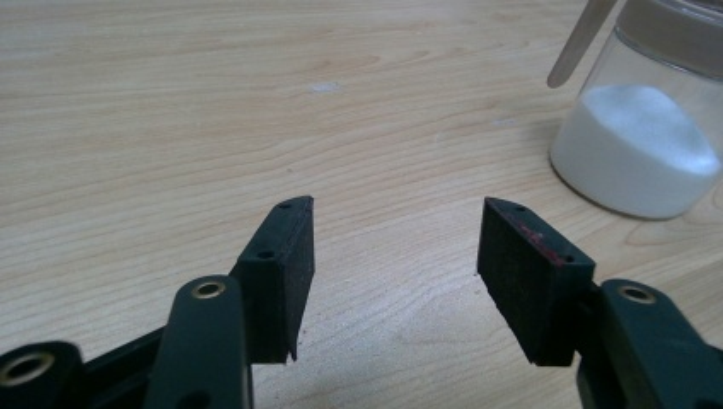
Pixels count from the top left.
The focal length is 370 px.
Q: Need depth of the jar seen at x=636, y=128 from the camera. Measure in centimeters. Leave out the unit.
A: 17.6
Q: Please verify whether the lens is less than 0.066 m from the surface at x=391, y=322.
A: No.
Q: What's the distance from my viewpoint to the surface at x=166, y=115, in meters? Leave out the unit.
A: 0.222
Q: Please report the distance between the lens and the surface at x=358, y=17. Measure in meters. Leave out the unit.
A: 0.366
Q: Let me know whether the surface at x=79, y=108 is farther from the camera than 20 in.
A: No.
